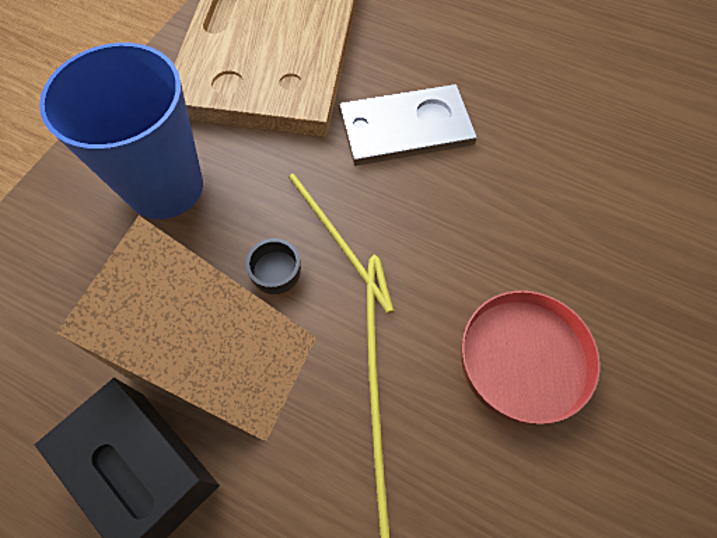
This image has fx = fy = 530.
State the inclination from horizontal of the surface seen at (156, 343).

43 degrees

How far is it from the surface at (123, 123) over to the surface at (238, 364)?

21.0 centimetres

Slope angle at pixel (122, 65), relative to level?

83 degrees

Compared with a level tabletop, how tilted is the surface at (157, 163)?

83 degrees

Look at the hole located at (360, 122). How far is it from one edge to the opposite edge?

1.3 centimetres

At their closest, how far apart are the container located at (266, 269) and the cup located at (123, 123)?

7.0 centimetres

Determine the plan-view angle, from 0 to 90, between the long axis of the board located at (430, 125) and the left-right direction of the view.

12 degrees

